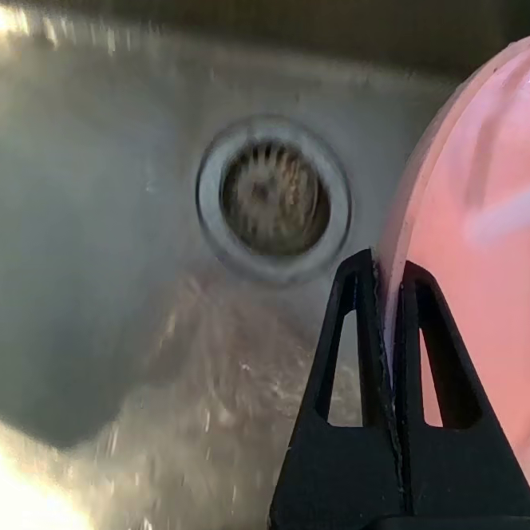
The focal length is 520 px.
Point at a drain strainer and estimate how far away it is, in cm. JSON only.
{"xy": [273, 194], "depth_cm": 37.3}
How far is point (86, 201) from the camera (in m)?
0.316
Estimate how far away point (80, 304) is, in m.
0.307
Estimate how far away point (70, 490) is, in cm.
29.0
